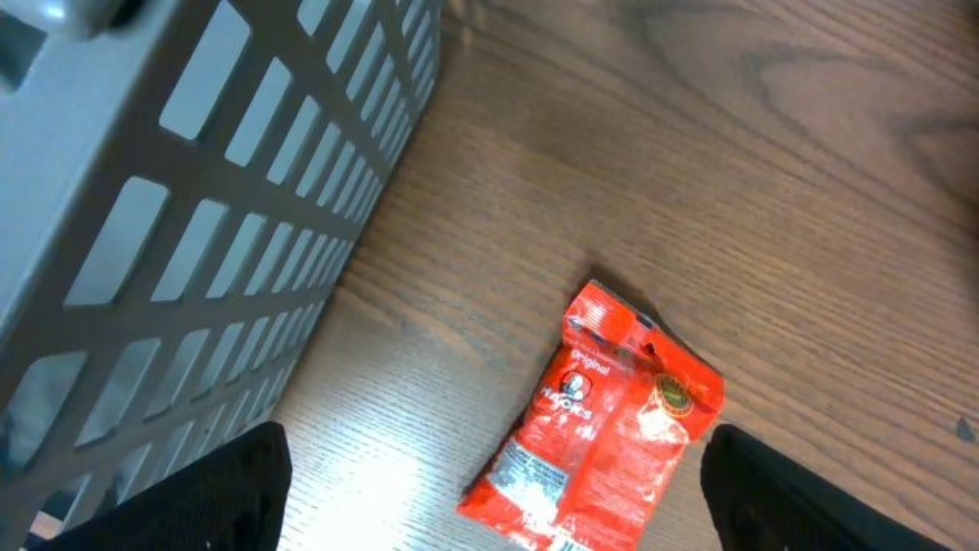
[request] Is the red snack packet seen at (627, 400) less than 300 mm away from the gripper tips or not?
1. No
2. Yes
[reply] 2. Yes
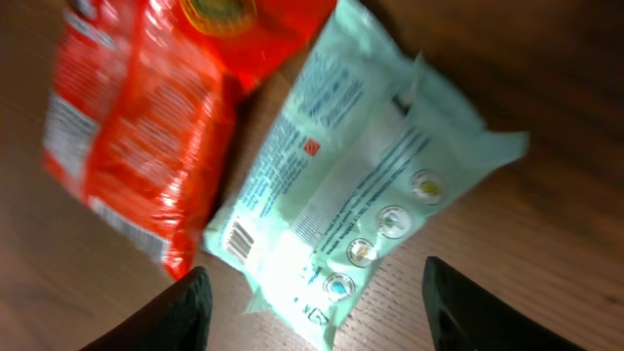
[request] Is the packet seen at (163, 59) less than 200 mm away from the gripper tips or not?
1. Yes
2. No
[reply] 1. Yes
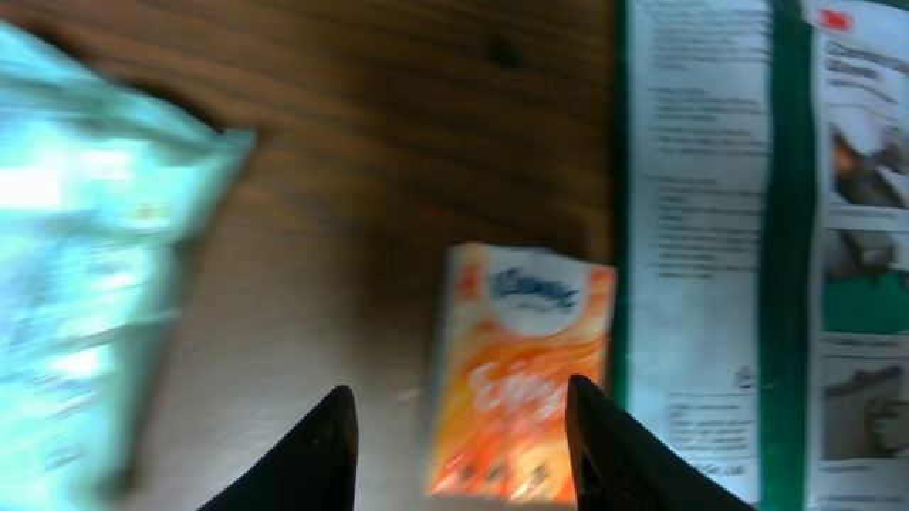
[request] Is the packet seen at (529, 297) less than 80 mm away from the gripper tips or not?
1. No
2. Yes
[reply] 2. Yes
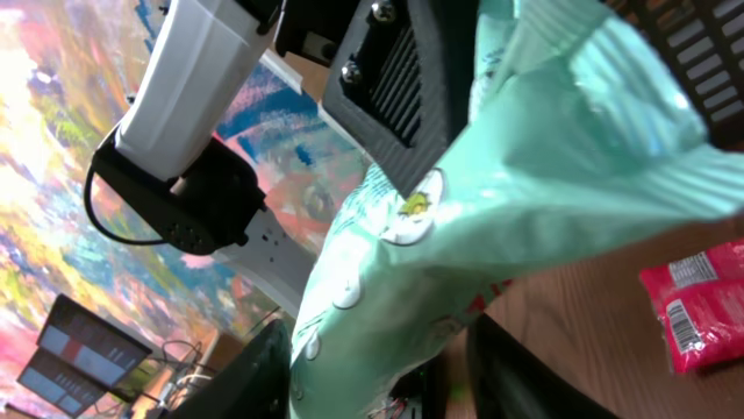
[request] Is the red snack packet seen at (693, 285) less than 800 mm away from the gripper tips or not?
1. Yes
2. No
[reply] 1. Yes
